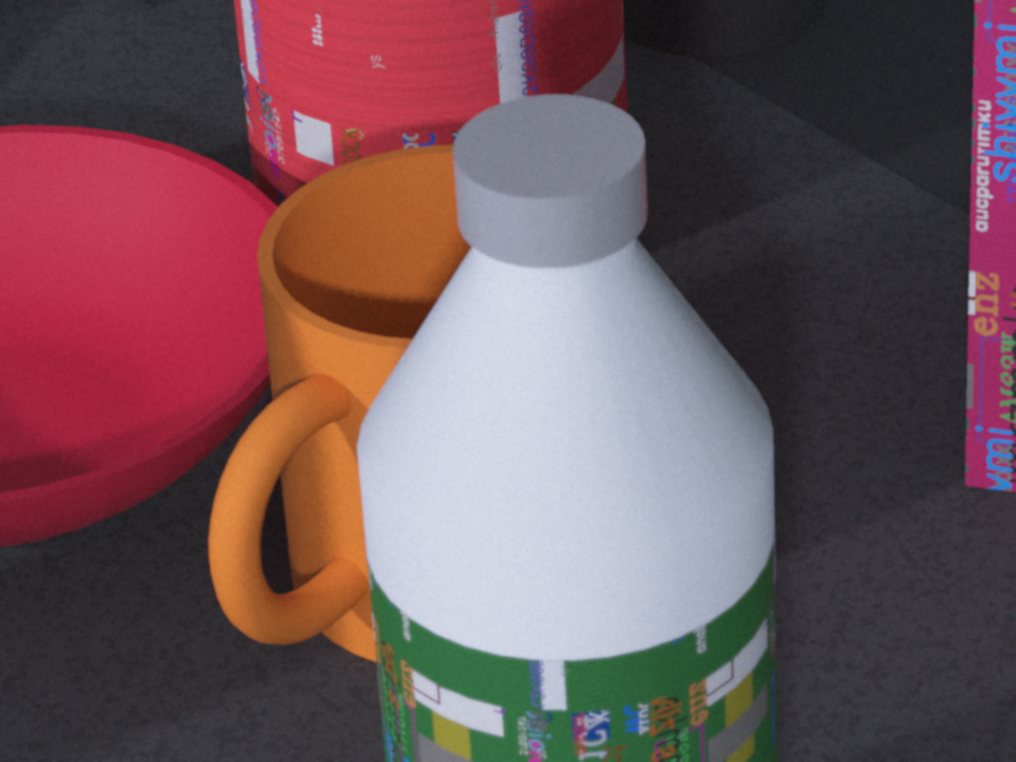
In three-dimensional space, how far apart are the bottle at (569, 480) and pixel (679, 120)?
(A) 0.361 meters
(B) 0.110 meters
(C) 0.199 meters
A

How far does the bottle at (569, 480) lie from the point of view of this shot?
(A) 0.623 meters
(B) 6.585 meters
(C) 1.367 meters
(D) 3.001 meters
A

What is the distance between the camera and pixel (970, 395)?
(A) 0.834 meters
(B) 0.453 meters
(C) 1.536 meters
A

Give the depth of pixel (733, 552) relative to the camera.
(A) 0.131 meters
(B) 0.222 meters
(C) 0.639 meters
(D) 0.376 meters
C

